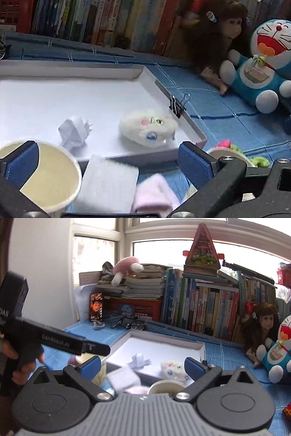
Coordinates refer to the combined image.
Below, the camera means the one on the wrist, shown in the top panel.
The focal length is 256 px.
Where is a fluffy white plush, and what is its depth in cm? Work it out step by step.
Location: (148, 129)
Endpoints: (119, 124), (176, 131)
Apparent size = sqrt((176 - 119)^2 + (131 - 124)^2) = 57 px
Physical size ≈ 8.2 cm
Depth = focal length * physical size / apparent size = 256 * 8.2 / 57 = 36.8 cm
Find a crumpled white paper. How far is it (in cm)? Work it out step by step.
Location: (74, 130)
Endpoints: (61, 124), (85, 142)
Apparent size = sqrt((85 - 61)^2 + (142 - 124)^2) = 30 px
Physical size ≈ 4.0 cm
Depth = focal length * physical size / apparent size = 256 * 4.0 / 30 = 34.1 cm
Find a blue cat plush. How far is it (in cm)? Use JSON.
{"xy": [272, 66], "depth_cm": 52.0}
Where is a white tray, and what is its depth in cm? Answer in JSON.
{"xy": [78, 75], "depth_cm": 48.1}
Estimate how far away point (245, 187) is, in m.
0.08
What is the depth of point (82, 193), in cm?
22.7
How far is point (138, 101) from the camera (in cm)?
46.9
